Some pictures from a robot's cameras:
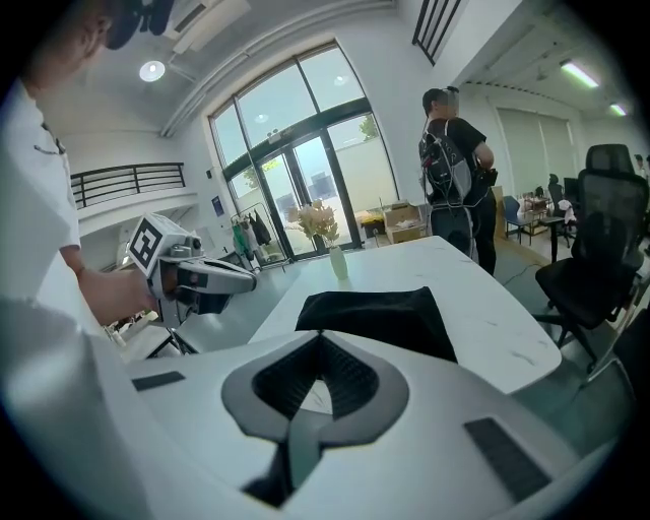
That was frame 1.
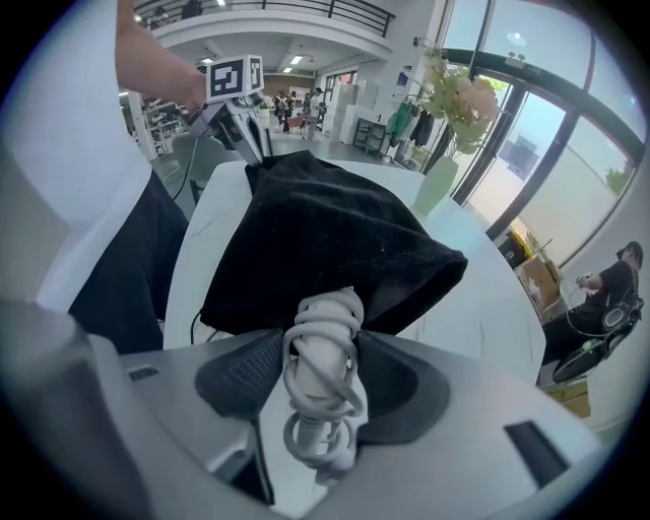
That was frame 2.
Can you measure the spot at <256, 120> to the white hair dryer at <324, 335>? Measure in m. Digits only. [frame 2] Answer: 0.36
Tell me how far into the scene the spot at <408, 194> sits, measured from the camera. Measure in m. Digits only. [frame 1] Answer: 2.30
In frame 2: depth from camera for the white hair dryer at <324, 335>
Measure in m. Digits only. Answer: 0.08
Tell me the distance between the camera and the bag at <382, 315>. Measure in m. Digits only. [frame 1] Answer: 0.28
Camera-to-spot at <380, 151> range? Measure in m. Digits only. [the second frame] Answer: 3.00
